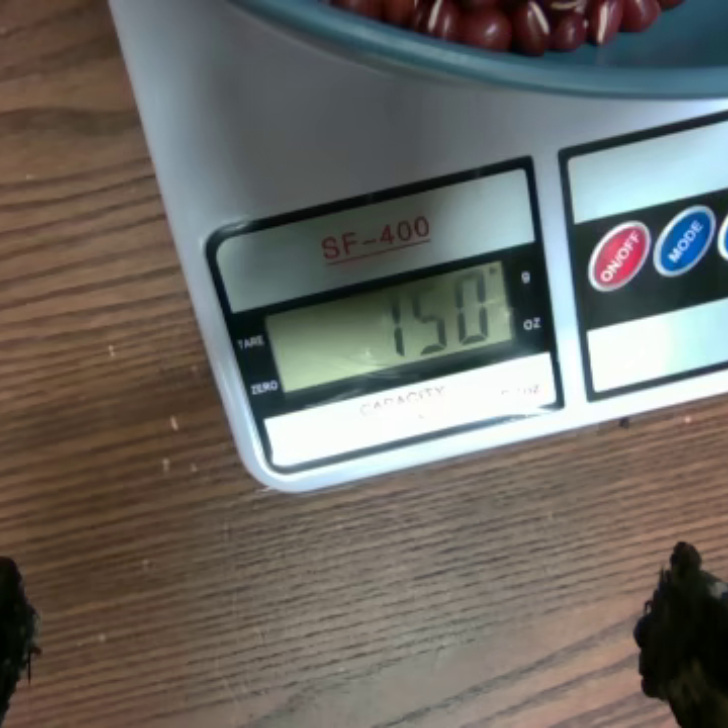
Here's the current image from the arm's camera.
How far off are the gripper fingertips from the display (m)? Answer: approx. 0.067m
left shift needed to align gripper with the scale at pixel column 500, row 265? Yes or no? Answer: no
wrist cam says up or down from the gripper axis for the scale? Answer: up
